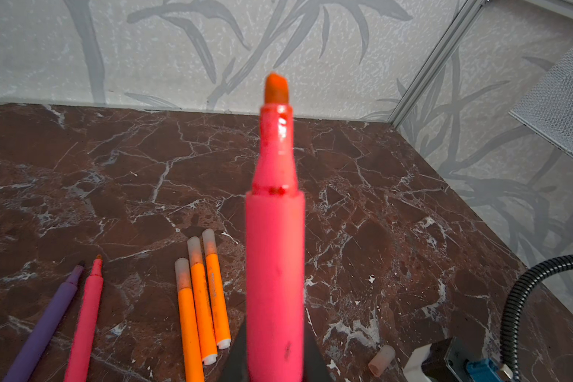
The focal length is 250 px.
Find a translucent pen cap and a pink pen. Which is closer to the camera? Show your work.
Translucent pen cap: pixel (182, 263), depth ~ 29.3 cm
Pink pen: pixel (276, 199), depth ~ 5.9 cm
Compare the depths: 5.9 < 29.3
Closer: pink pen
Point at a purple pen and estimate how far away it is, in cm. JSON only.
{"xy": [21, 364], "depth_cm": 20.3}
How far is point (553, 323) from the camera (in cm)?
44.1
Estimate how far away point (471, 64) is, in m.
0.644
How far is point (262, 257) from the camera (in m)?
0.061
